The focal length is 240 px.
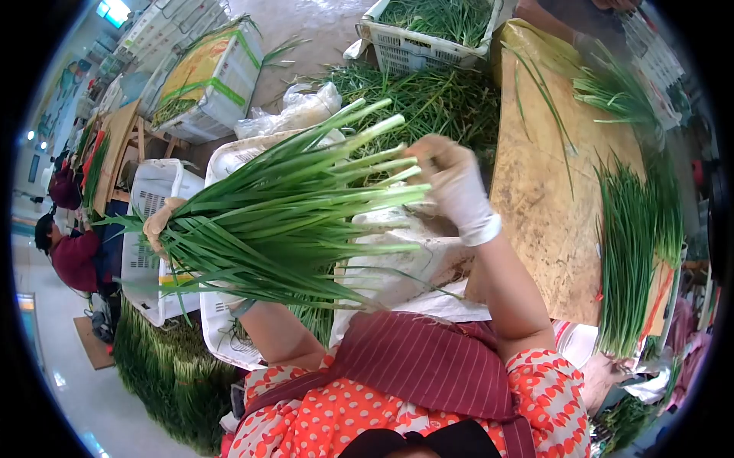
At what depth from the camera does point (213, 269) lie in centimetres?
19.3

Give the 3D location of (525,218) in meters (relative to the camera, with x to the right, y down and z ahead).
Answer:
(0.273, -0.016, 0.347)

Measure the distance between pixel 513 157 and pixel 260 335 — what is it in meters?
0.509

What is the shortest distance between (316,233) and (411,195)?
0.093 meters

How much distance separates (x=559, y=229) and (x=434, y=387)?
0.361m

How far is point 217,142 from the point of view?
1.002 m

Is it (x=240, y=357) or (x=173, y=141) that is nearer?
(x=240, y=357)

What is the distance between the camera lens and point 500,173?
36.3 cm

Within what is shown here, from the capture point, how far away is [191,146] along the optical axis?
1067 mm

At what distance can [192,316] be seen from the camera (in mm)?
925

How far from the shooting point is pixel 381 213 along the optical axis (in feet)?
1.451

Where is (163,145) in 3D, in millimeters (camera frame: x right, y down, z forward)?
(-1242, -500, 933)

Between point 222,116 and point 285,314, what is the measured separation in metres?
1.003

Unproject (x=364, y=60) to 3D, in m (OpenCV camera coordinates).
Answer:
(-0.028, -0.841, 0.961)

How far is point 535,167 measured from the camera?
0.356 metres

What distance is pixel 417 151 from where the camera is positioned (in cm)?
21.4

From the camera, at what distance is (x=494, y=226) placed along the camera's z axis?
223 millimetres

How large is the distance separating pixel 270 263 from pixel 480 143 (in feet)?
2.268

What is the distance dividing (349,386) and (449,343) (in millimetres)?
117
